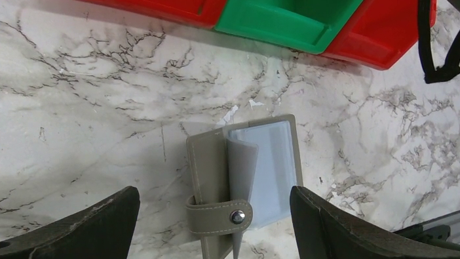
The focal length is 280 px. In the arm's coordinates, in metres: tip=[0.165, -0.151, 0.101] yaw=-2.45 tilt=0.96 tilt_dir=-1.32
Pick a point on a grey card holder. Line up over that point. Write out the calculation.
Grey card holder: at (208, 173)
Going straight down, the gripper lands at: (157, 176)
Offset right in the picture ≈ 0.017 m
Offset up in the picture ≈ 0.007 m
Picture right, in the arm's axes = (cos(yaw), sin(yaw)) = (cos(-2.45), sin(-2.45)) = (-0.770, -0.638)
Picture up, in the arm's axes = (-sin(yaw), cos(yaw)) = (0.638, -0.770)
Move = offset right × picture right + offset up × picture up = 0.017 × (-0.770, -0.638) + 0.007 × (0.638, -0.770) = (-0.009, -0.016) m
Goal = tip + move = (0.165, -0.151) + (-0.009, -0.016) = (0.156, -0.167) m
Length of the move = √((-0.009)² + (-0.016)²) = 0.018 m
Lined up before moving (within 0.02 m)? 0.018 < 0.02, so yes
